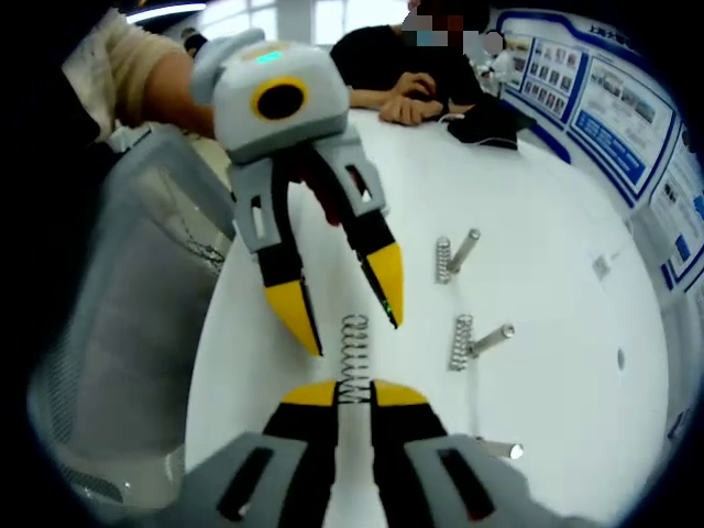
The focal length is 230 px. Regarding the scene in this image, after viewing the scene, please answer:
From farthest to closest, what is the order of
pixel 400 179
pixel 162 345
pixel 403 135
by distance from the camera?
pixel 403 135 > pixel 400 179 > pixel 162 345

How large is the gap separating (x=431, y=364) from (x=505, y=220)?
0.243 meters

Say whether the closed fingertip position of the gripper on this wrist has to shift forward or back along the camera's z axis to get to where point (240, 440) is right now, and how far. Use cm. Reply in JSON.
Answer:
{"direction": "back", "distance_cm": 7.8}

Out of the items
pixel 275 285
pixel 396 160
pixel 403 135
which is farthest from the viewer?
pixel 403 135

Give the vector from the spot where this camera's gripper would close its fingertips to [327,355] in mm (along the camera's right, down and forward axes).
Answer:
(-27, 7, 55)

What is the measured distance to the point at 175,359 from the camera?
18.6cm

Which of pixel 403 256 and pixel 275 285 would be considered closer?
pixel 275 285

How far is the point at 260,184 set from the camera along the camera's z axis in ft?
0.402

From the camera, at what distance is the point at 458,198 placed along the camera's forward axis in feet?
0.984

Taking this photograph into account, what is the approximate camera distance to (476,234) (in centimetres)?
18.3

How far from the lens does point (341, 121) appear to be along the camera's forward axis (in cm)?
11.7

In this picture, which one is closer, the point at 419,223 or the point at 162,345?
the point at 162,345

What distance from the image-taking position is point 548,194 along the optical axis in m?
0.354

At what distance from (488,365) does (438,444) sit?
0.542 feet

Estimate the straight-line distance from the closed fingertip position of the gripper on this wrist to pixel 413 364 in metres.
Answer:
0.071

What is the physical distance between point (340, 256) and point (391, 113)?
380 mm

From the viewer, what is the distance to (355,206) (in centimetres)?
12.6

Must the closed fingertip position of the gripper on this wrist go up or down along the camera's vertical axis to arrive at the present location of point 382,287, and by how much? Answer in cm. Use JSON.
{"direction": "up", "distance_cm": 5.3}

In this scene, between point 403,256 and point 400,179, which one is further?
point 400,179

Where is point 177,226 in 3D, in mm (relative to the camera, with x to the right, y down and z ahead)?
(-238, -62, 238)

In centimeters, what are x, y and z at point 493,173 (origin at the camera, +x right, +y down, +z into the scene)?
(26.4, -19.0, 35.9)

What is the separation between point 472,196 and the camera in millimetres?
307

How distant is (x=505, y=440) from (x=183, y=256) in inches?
15.80

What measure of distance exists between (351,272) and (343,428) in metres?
0.142

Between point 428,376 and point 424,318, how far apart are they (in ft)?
0.175

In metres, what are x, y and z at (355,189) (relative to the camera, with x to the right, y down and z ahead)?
(0.000, -0.047, 0.127)

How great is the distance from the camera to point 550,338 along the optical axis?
0.189 m
